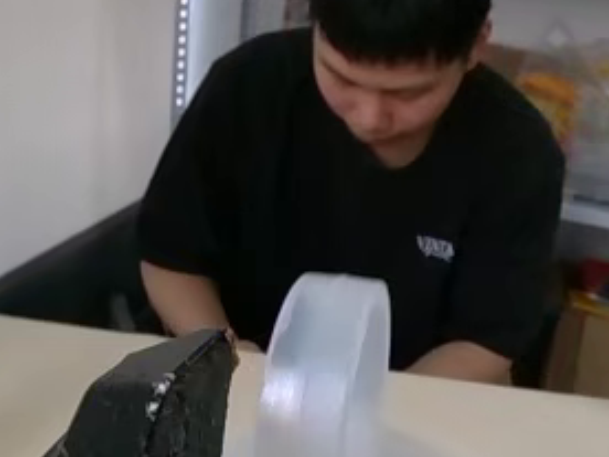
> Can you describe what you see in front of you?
A person with dark hair sits behind a pale table, looking down, in a black top with a small light print on the chest. In front of them is a translucent, whitish ring-shaped object, with a dark, angular piece beside it that is probably part of my gripper. The background is blurry, with a pale wall on the left and some colourful items on the right.
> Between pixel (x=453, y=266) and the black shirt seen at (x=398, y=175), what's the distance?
13 cm
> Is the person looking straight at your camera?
No, the person is looking down.
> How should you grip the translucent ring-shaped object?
Gently, by its rim.
